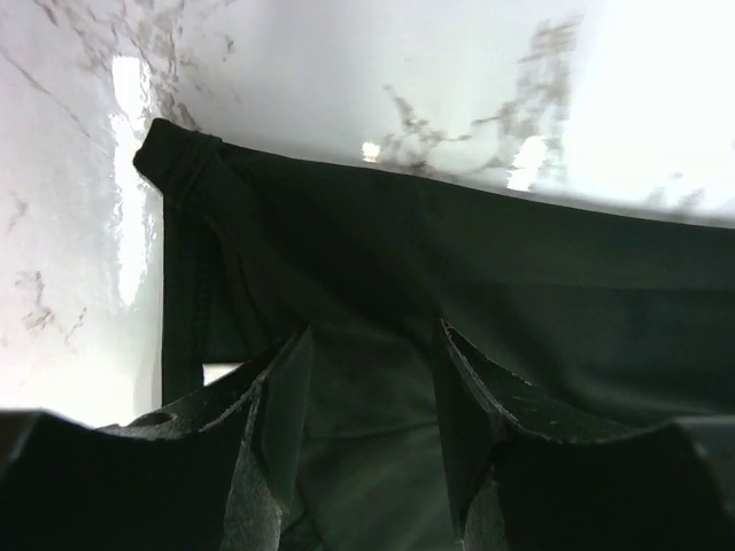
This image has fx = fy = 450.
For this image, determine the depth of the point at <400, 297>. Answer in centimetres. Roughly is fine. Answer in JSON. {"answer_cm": 15}
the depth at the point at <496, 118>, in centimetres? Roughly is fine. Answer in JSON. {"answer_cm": 13}
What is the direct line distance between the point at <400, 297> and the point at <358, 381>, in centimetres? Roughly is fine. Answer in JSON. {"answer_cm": 4}
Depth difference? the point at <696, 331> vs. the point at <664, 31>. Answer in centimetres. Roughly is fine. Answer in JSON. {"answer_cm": 6}
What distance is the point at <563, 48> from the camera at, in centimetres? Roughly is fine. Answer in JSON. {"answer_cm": 13}
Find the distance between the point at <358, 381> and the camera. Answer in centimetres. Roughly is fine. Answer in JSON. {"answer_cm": 16}
